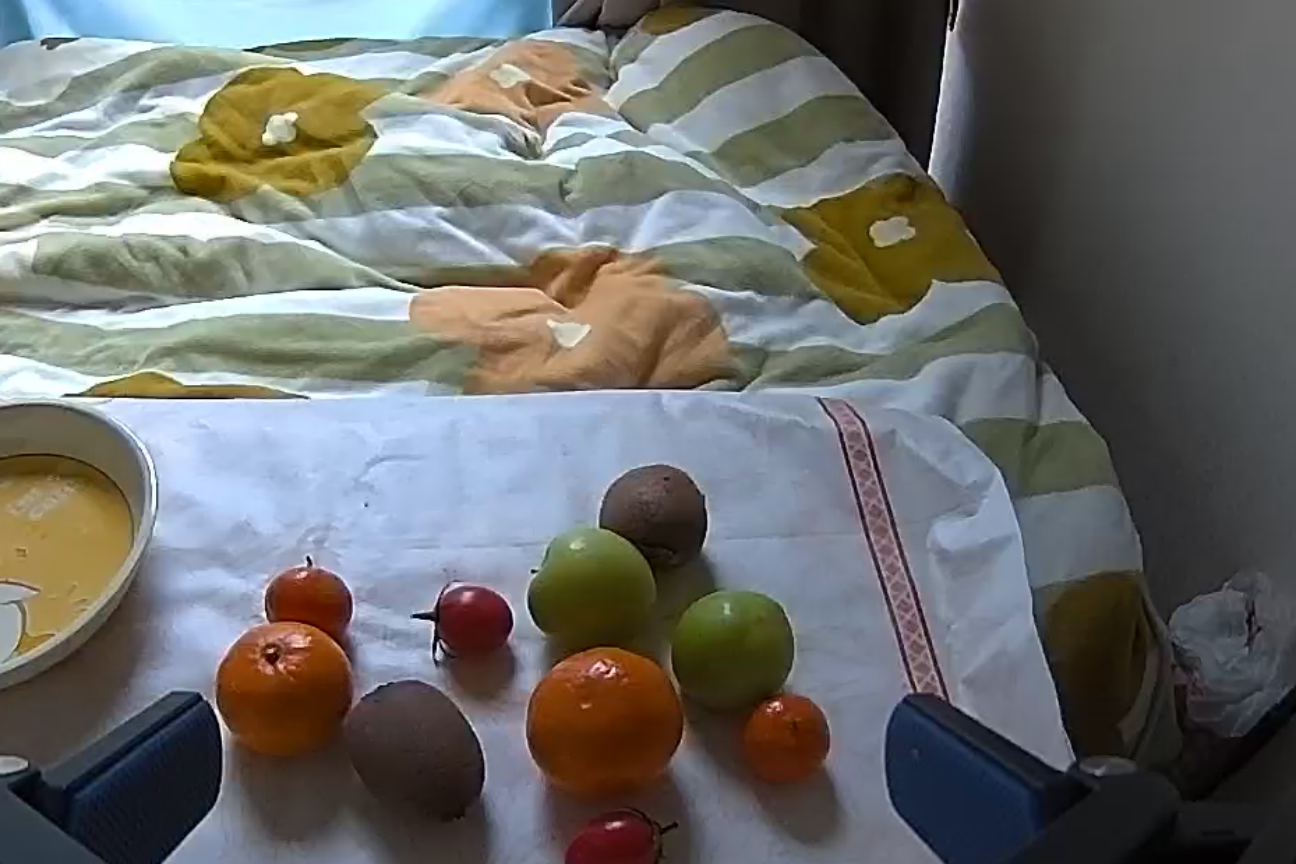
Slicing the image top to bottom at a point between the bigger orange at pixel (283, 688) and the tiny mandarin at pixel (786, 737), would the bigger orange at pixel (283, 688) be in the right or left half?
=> left
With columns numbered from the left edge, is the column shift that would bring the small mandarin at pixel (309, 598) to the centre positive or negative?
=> positive
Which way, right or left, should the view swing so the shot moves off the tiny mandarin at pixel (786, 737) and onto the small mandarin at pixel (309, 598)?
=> left
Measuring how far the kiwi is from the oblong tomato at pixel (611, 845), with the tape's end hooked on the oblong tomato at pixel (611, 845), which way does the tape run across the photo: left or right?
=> left
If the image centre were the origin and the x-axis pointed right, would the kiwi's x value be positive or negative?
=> negative
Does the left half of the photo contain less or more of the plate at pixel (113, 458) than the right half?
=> more
